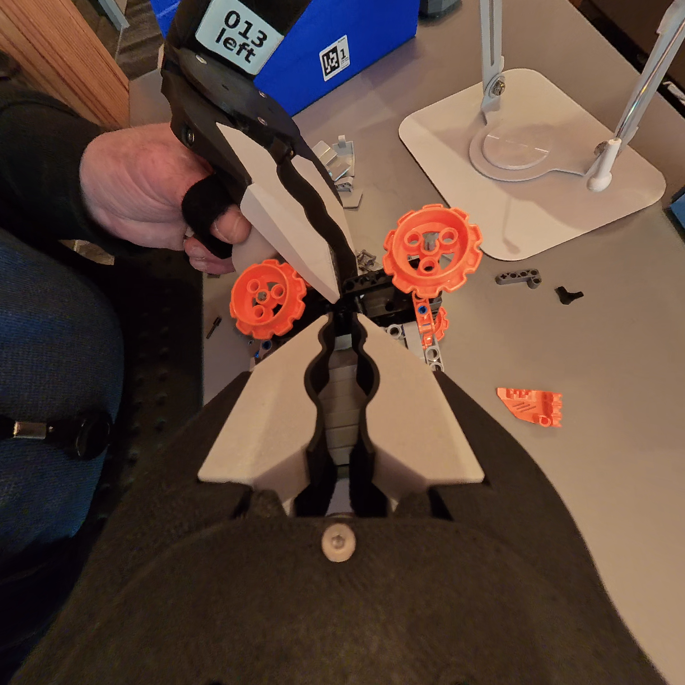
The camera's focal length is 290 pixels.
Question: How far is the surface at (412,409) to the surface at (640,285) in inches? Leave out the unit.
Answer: 11

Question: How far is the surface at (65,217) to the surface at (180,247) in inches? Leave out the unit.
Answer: 3

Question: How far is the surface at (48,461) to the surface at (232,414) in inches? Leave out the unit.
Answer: 9

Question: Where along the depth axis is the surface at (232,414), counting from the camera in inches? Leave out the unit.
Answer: 3

